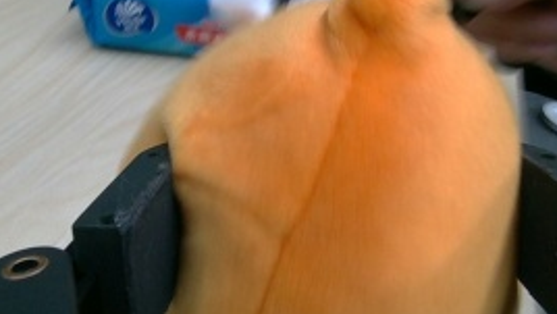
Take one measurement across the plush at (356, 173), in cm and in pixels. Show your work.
True size ≈ 6.3 cm
Opposite edges: (175, 173), (518, 173)
Size in the image = 518 − 175 = 343 px
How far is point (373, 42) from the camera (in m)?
0.08
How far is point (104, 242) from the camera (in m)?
0.07
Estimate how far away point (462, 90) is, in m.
0.08
